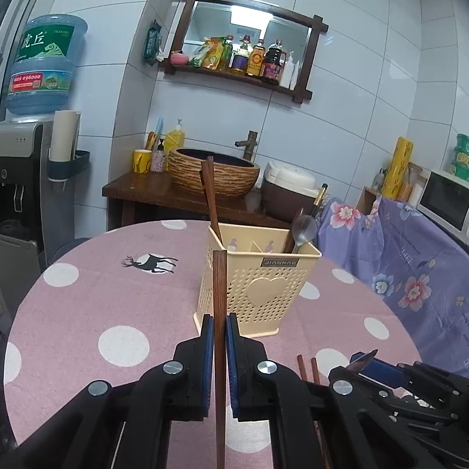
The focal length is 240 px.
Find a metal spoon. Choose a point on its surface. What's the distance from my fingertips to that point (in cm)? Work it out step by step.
Where the fingertips would meet: at (219, 322), depth ≈ 13.1 cm
Metal spoon: at (303, 228), depth ≈ 31.8 cm
Ahead = object depth - fingertip depth = 31.8 - 13.1 = 18.7 cm
Right of the fingertips ≈ 11.5 cm
Down from the fingertips ≈ -7.7 cm
Straight-line distance = √(ahead² + right² + down²) = √(18.7² + 11.5² + (-7.7)²) = 23.3 cm
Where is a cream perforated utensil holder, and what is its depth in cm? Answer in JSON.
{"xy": [266, 280], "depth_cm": 29.0}
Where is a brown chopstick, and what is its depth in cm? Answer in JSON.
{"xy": [220, 258], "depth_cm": 11.6}
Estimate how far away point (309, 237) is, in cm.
32.0
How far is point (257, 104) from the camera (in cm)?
103.3
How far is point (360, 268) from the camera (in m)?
0.850
